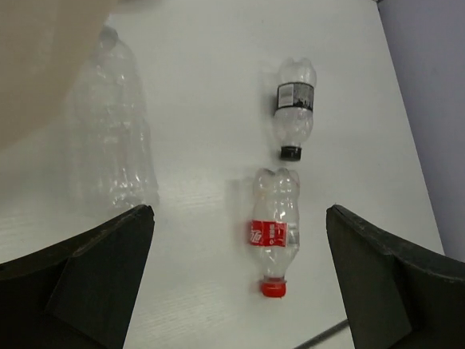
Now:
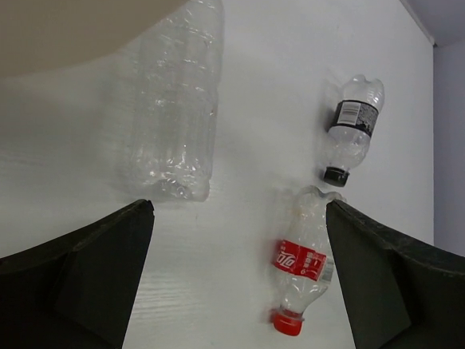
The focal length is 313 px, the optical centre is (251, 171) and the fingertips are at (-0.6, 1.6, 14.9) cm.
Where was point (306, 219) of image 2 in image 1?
[264, 197]
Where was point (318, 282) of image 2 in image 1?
[287, 247]
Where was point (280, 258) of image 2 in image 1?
[251, 236]
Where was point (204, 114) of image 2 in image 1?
[135, 140]
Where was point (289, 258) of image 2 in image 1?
[257, 234]
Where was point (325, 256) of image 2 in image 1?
[286, 224]
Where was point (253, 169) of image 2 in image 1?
[205, 169]
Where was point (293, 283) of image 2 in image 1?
[267, 254]
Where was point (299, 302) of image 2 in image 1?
[278, 268]
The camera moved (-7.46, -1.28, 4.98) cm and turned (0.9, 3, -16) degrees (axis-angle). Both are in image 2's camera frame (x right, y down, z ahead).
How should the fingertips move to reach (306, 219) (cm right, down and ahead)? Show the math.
In image 1: (264, 197)
Lens distortion: small
Corrected for the turn = (264, 197) rotated by (-0.9, -3, 16) degrees = (239, 202)
Disparity in x = 239 - 306 = -67 px
Pixels from centre = 239 - 251 = -12 px
Depth = (focal length * move right - pixels from centre * move ahead) / disparity = (313 * (-7.46) - (-12) * 4.98) / (-67) = (-2334.98 - (-59.76)) / (-67) = -2275.22 / (-67) = 34.0 cm
Right of the camera = (x - centre x) * depth / focal length = (306 - 251) * 34.0 / 313 = 6.0 cm
Down from the camera = (y - centre y) * depth / focal length = (219 - 171) * 34.0 / 313 = 5.2 cm
From the fingertips = (right, down, depth) - fingertips = (6.0, 5.2, 34.0) - (-0.6, 1.6, 14.9) = (6.6, 3.6, 19.1) cm
Is that point where the fingertips would close? no
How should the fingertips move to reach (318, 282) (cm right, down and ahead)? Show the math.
In image 1: (287, 247)
Lens distortion: small
Corrected for the turn = (287, 247) rotated by (-0.9, -3, 16) degrees = (248, 257)
Disparity in x = 248 - 318 = -70 px
Pixels from centre = 248 - 251 = -3 px
Depth = (focal length * move right - pixels from centre * move ahead) / disparity = (313 * (-7.46) - (-3) * 4.98) / (-70) = (-2334.98 - (-14.94)) / (-70) = -2320.04 / (-70) = 33.1 cm
Right of the camera = (x - centre x) * depth / focal length = (318 - 251) * 33.1 / 313 = 7.1 cm
Down from the camera = (y - centre y) * depth / focal length = (282 - 171) * 33.1 / 313 = 11.7 cm
From the fingertips = (right, down, depth) - fingertips = (7.1, 11.7, 33.1) - (-0.6, 1.6, 14.9) = (7.7, 10.1, 18.2) cm
Is that point where the fingertips would close? no
